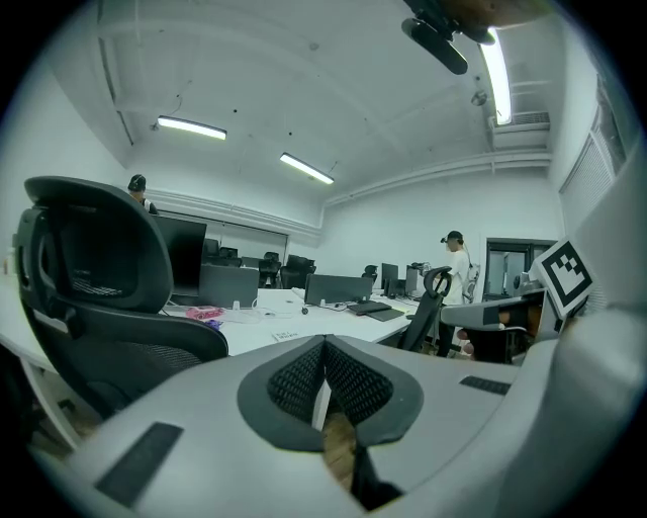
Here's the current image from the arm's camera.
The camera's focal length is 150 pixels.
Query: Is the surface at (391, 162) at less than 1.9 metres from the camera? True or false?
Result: False
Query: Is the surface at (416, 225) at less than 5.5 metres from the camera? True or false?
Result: True
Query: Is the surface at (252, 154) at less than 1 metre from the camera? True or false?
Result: False
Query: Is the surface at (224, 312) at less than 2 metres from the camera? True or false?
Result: True
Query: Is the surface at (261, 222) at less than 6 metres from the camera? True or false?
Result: True
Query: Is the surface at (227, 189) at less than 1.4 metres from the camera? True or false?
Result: False
